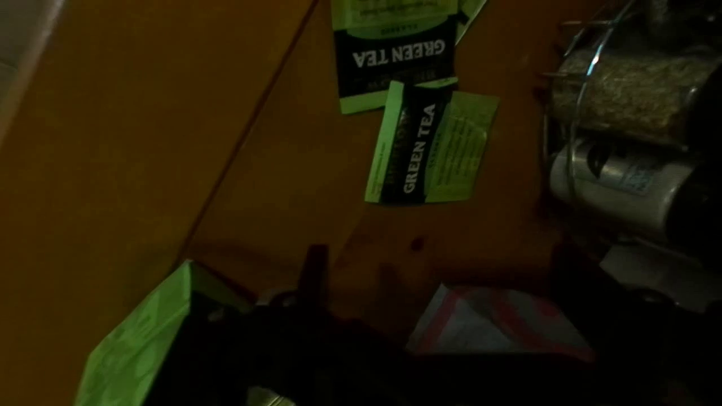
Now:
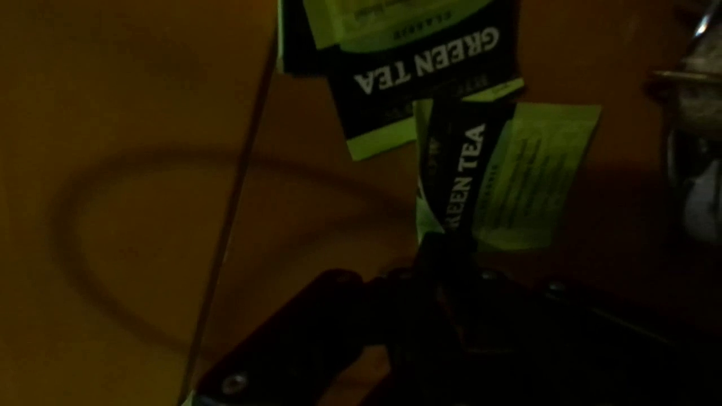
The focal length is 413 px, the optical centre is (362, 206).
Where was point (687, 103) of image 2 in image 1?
[556, 96]
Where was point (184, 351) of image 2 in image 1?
[186, 226]
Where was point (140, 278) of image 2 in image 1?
[171, 151]
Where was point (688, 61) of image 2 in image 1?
[558, 70]
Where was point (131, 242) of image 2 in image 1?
[174, 117]
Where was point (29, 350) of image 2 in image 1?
[55, 197]
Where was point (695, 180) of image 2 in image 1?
[556, 155]
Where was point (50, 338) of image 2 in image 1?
[78, 189]
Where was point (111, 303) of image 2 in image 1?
[140, 167]
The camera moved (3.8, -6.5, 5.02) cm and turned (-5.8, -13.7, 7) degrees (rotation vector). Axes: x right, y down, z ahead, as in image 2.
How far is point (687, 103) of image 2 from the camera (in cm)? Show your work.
Match in image 1: (556, 96)
Lens distortion: small
Without the rotation = (556, 96) rotated by (5.8, 13.7, -7) degrees = (684, -7)
Parallax in y = -7 - 103 = -110 px
Pixels from centre = -7 - 206 = -213 px
Depth = (focal length * move down - pixels from centre * move ahead) / parallax = (413 * (-6.5) - (-213) * 5.02) / (-110) = (-2684.5 - (-1069.26)) / (-110) = -1615.24 / (-110) = 14.7 cm
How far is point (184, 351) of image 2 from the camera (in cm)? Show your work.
Match in image 1: (186, 226)
Lens distortion: small
Without the rotation = (186, 226) rotated by (5.8, 13.7, -7) degrees = (295, 198)
Parallax in y = 198 - 351 = -153 px
Pixels from centre = 198 - 206 = -8 px
Depth = (focal length * move down - pixels from centre * move ahead) / parallax = (413 * (-6.5) - (-8) * 5.02) / (-153) = (-2684.5 - (-40.16)) / (-153) = -2644.34 / (-153) = 17.3 cm
